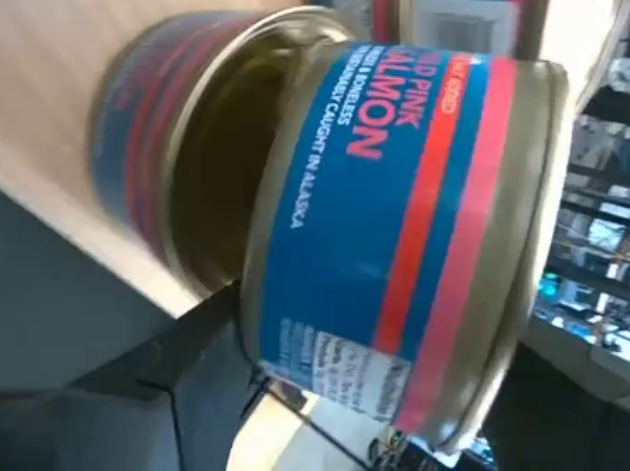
1. Suppose the blue-and-red-labelled tin at pixel [527, 10] gets bumped leftward in the photo. Does that move it toward the centre?
A) no
B) yes
B
2. Which direction, right or left, would you tug the can at pixel [411, 194] to get it farther from the middle of the image?
A) left
B) right
B
